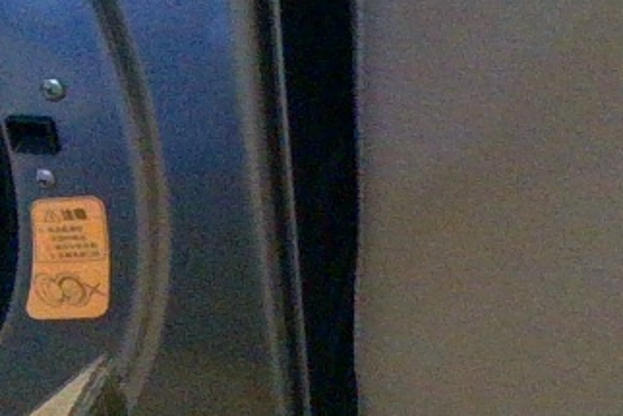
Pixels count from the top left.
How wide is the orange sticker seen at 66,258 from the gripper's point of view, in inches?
Approximately 1.2 in.
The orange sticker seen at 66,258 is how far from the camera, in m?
Approximately 0.285 m.
